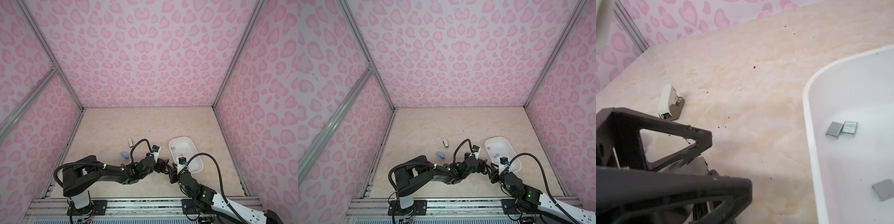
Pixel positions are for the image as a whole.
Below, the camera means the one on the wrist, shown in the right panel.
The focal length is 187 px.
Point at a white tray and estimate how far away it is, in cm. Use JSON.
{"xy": [807, 101], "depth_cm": 17.1}
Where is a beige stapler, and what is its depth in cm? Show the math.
Position in the image: (670, 104)
Opposite edges: (660, 99), (683, 106)
Apparent span = sqrt((683 - 660)^2 + (106 - 99)^2) = 24 px
Real span: about 4.3 cm
Distance = focal length * real span / apparent span = 187 * 4.3 / 24 = 33.5 cm
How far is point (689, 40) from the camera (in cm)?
64.2
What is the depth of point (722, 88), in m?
0.367
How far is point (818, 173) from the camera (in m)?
0.124
